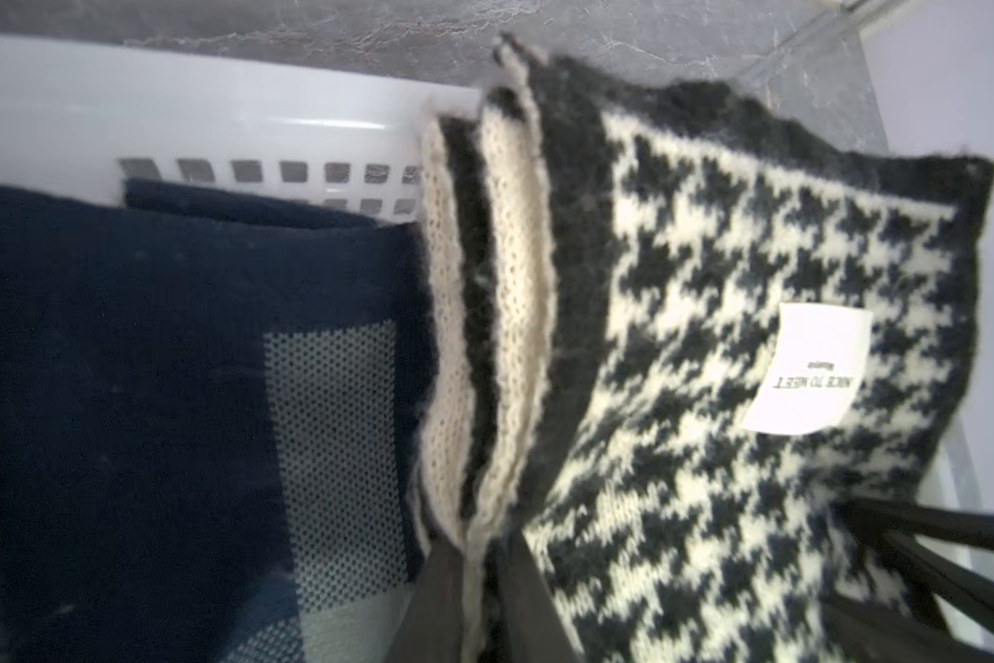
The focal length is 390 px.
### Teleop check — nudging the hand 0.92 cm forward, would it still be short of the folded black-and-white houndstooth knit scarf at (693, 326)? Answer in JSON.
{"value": true}

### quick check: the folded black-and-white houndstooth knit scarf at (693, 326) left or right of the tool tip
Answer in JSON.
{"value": "right"}

